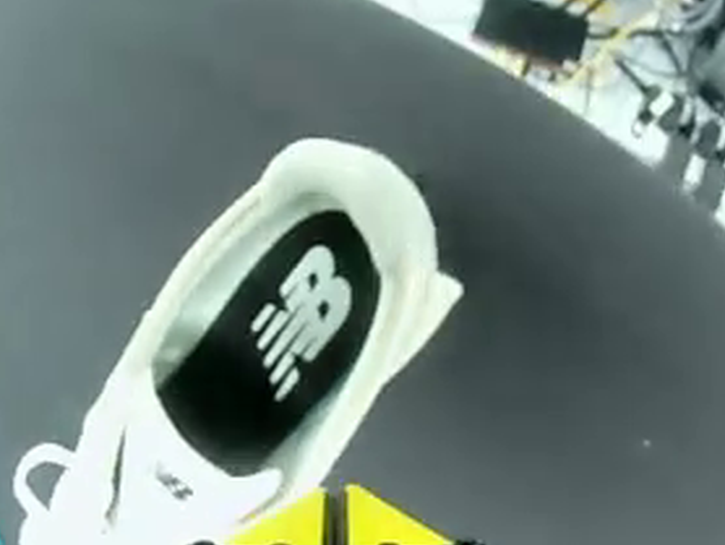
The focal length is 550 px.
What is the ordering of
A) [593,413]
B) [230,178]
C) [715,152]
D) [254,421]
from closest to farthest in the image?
[254,421]
[593,413]
[230,178]
[715,152]

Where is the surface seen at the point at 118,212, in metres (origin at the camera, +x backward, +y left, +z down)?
(-0.277, 0.132, -0.033)

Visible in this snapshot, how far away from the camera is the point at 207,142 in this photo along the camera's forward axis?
27.4 centimetres

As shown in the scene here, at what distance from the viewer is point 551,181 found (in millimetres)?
256

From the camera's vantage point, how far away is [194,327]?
21.8cm

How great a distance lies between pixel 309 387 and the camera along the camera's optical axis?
0.720ft

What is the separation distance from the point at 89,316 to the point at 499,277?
0.215 metres

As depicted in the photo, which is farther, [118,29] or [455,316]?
[118,29]

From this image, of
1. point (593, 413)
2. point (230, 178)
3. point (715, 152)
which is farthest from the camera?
point (715, 152)

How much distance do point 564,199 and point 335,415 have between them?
0.155m

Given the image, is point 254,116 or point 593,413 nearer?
point 593,413

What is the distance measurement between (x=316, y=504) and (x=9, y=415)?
275 mm

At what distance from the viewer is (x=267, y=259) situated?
0.727 feet

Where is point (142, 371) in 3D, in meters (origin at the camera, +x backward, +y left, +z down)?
(-0.182, 0.078, 0.035)

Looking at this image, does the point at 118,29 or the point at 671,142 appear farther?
the point at 671,142

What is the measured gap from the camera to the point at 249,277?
0.220 meters

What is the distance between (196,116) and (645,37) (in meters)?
0.913

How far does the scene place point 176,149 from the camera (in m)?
0.275

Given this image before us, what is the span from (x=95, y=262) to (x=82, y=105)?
95 mm

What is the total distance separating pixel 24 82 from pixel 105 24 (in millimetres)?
67

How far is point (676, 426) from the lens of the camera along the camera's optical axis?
0.791 ft

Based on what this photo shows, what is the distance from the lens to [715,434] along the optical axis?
0.781 feet

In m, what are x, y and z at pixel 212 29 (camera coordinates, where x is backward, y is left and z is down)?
(-0.279, 0.083, -0.136)
